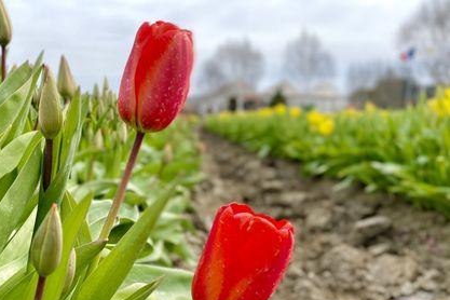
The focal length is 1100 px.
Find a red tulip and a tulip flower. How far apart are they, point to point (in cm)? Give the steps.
Red tulip: pixel (241, 263), depth ≈ 61.6 cm
Tulip flower: pixel (152, 90), depth ≈ 63.6 cm
Gap in the image plane ≈ 11.1 cm
Depth gap = 63.6 − 61.6 = 2.0 cm
Distance = √(gap in the image plane² + depth gap²) = √(11.1² + 2.0²) = 11.3 cm
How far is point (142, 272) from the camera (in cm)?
93.1
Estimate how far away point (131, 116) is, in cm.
64.9
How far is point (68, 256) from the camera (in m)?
0.610
